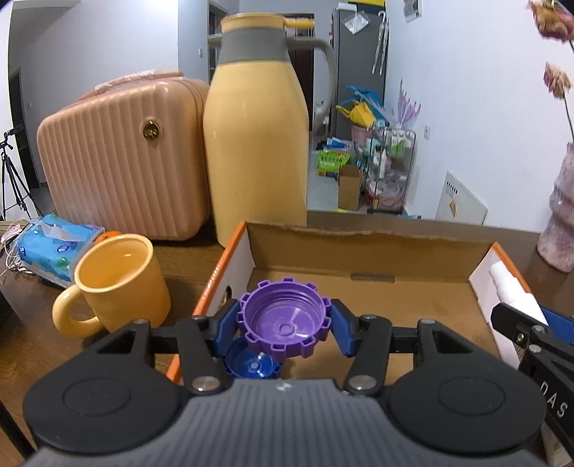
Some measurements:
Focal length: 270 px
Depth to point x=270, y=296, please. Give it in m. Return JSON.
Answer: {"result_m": 0.159}
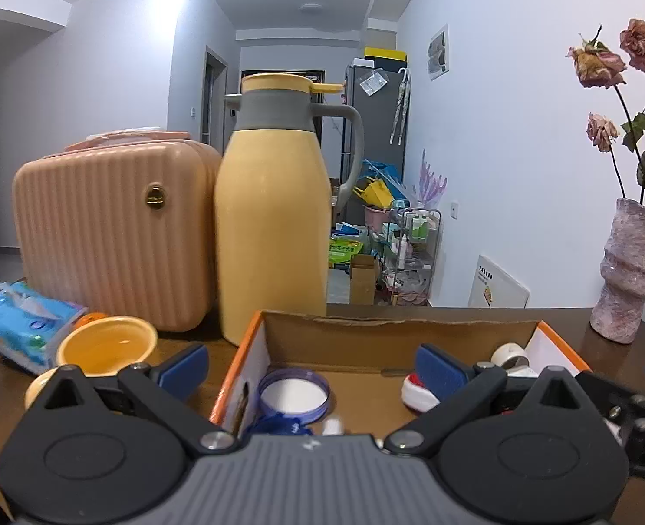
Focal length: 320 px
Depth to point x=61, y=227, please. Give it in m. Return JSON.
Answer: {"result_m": 0.311}
